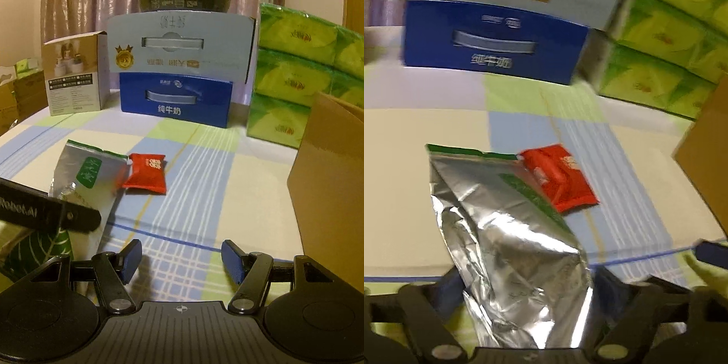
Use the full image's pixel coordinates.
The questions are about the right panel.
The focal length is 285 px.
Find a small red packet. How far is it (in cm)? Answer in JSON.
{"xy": [559, 176], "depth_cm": 21.0}
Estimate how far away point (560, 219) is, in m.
0.152
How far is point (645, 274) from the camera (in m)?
0.196
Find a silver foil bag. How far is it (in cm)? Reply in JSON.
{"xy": [509, 241], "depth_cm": 13.4}
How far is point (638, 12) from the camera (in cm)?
27.9
